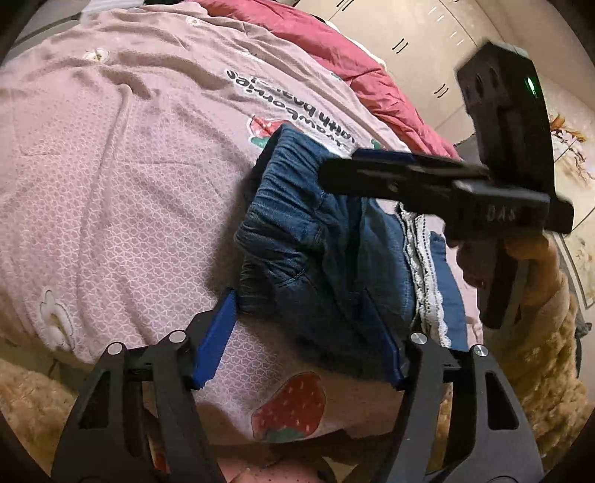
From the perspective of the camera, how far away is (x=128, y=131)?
0.355 feet

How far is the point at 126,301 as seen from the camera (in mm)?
80

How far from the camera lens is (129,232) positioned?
93 millimetres

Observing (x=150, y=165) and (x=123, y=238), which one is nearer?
(x=123, y=238)

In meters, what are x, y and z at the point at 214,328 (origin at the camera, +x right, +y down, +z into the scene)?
(-0.033, 0.036, 0.082)

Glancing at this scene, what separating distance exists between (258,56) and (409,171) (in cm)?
43.9

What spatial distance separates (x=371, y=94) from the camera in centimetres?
71.9

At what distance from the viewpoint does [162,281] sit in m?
0.096

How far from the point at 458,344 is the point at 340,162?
309 millimetres

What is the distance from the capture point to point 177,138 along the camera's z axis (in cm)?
13.1

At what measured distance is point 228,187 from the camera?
0.464ft

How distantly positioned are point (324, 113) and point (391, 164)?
0.279 meters

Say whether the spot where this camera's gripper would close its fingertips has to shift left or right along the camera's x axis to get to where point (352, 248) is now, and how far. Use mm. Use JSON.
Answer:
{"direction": "right", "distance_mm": 32}

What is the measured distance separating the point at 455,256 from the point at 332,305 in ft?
1.570

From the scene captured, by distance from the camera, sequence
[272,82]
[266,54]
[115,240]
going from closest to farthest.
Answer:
1. [115,240]
2. [272,82]
3. [266,54]

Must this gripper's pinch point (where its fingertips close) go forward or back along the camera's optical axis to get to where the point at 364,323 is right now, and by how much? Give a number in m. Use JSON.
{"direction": "back", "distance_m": 0.026}

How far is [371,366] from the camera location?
0.130 meters

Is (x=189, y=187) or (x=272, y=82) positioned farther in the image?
(x=272, y=82)

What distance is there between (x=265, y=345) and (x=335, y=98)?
481 mm

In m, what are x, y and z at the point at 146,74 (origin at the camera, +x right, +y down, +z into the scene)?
(-0.147, -0.159, 0.144)

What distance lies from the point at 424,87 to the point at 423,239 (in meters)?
3.003

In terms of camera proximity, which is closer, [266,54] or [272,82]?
[272,82]

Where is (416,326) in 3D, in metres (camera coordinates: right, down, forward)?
(0.117, 0.087, 0.191)

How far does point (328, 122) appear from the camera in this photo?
1.041ft

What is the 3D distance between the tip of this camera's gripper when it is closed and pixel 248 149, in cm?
12.2

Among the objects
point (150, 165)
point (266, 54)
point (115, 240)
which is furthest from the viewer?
point (266, 54)

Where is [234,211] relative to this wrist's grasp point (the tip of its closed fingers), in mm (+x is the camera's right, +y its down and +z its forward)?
(-38, -51, 7)
